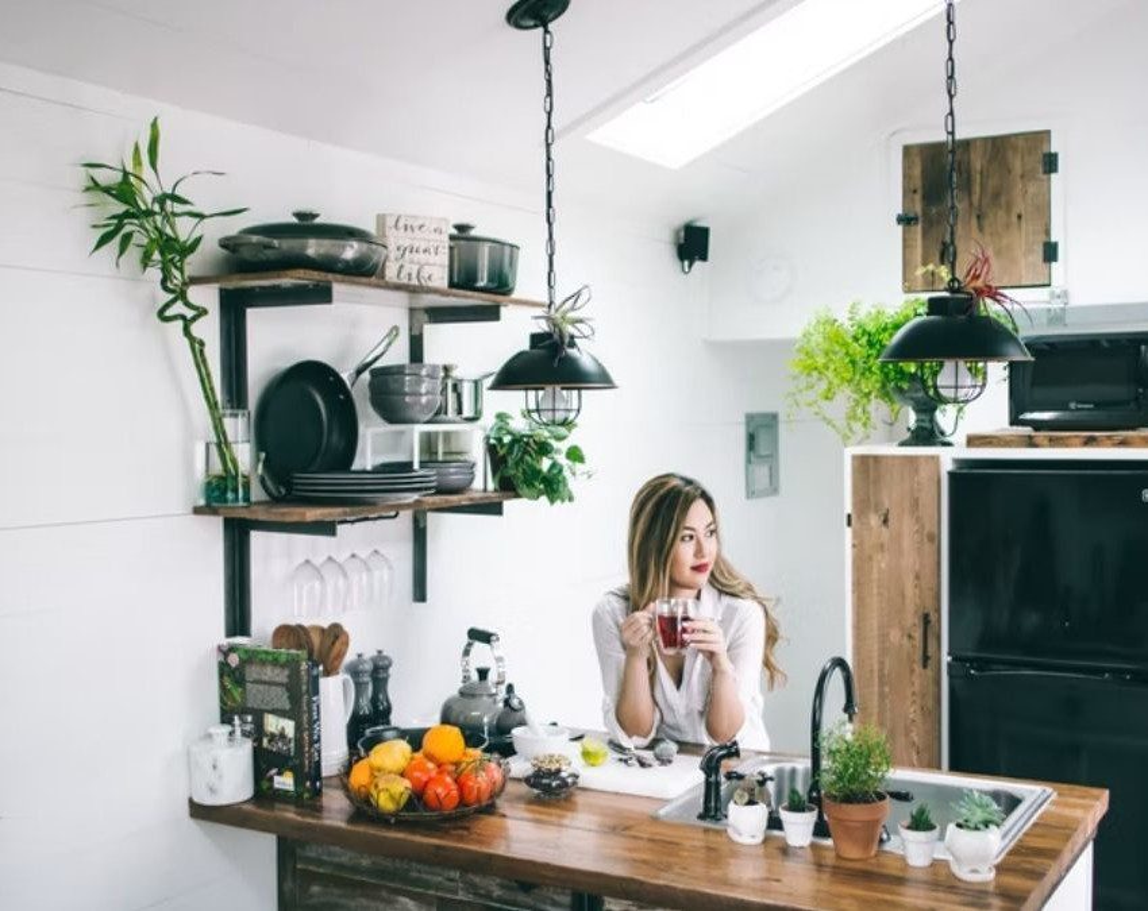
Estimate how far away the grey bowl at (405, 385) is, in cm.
325.0
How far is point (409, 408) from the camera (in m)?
3.268
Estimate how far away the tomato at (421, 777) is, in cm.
280.3
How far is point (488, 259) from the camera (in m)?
3.348
